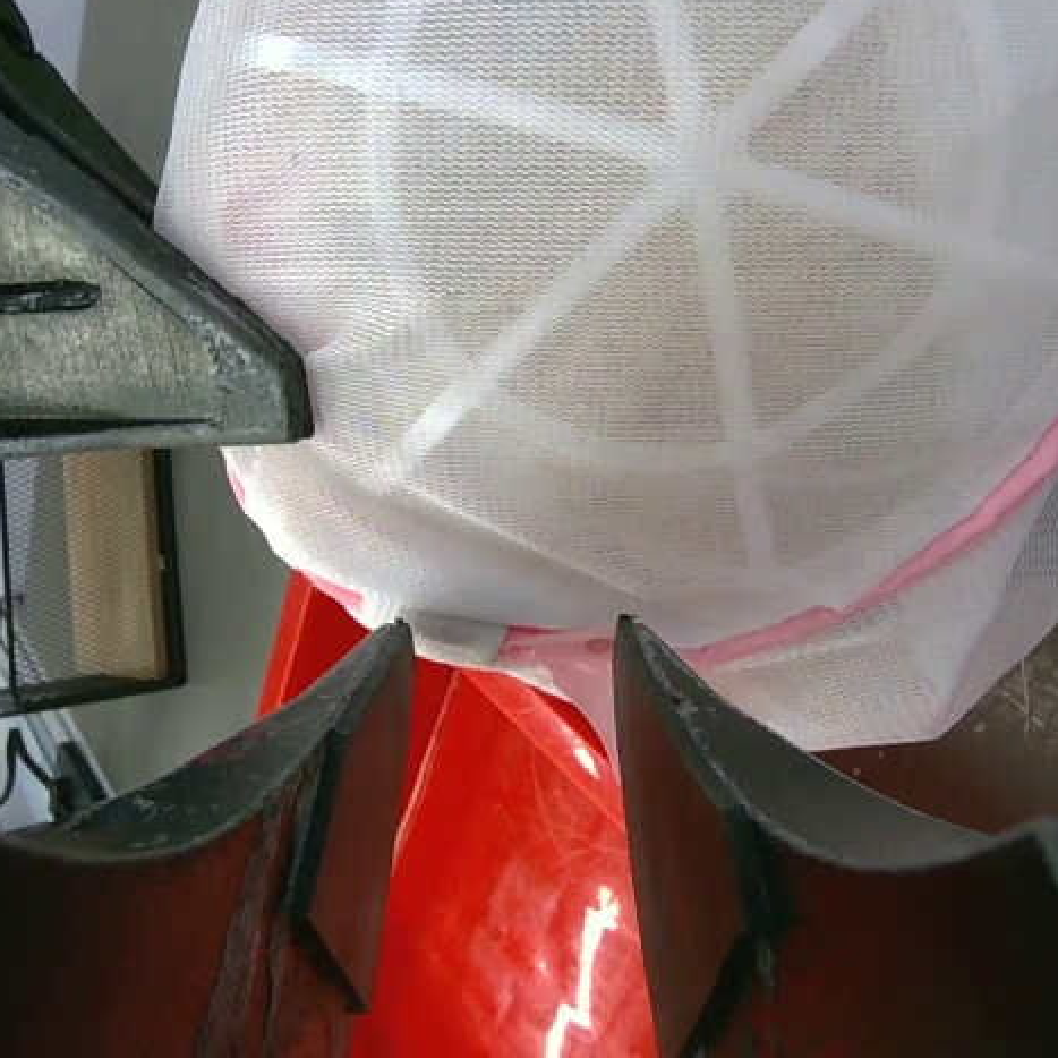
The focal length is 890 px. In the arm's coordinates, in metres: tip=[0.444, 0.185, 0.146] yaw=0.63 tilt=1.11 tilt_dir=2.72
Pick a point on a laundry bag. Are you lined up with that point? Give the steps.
Laundry bag: pixel (764, 316)
Going straight down, the gripper lands at: (538, 639)
Gap right in the image ≈ 0.041 m
Gap up in the image ≈ 0.049 m
Image right, in the arm's axes = (cos(yaw), sin(yaw)) = (cos(0.63), sin(0.63)) = (0.808, 0.589)
Image up, in the arm's axes = (-sin(yaw), cos(yaw)) = (-0.589, 0.808)
Move = gap right * image right + gap up * image up = 0.041 * (0.808, 0.589) + 0.049 * (-0.589, 0.808) = (0.004, 0.064) m
Target = tip + move = (0.444, 0.185) + (0.004, 0.064) = (0.448, 0.249) m
Length of the move = sqrt(0.004^2 + 0.064^2) = 0.064 m
Lined up (within 0.02 m)? 0.064 >= 0.02, so no
